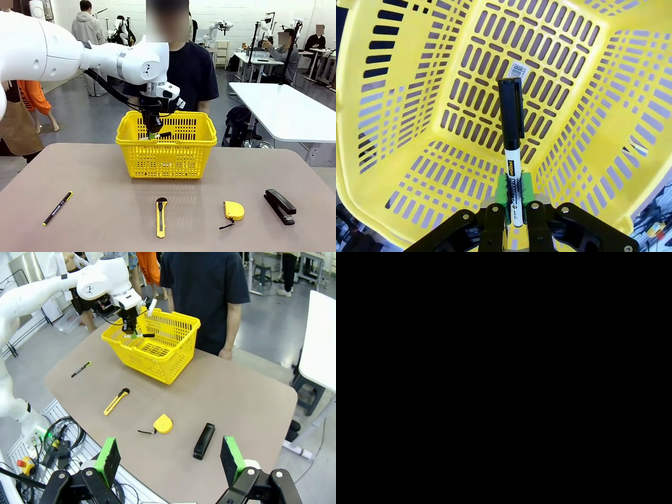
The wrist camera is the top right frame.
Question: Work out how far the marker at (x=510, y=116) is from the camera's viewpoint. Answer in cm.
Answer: 12.1

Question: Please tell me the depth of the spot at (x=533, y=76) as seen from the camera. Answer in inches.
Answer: 10.3

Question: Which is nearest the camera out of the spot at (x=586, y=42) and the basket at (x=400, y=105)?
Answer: basket at (x=400, y=105)

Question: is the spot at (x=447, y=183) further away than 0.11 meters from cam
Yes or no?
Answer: yes

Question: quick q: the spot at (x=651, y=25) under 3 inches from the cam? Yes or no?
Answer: no

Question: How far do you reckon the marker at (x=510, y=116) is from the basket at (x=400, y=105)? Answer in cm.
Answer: 13.6

